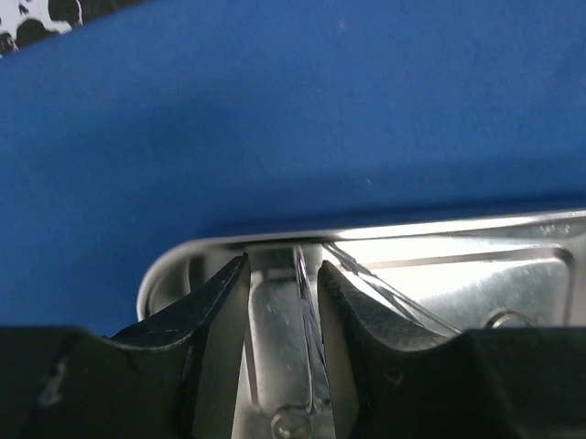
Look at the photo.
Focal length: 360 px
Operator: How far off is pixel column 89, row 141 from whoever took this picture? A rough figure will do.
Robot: 16cm
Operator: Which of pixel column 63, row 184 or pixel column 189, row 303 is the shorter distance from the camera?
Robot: pixel column 189, row 303
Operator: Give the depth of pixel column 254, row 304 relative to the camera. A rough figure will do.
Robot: 18cm
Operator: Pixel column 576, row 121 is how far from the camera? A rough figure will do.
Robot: 16cm
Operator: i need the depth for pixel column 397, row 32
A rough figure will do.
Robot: 15cm
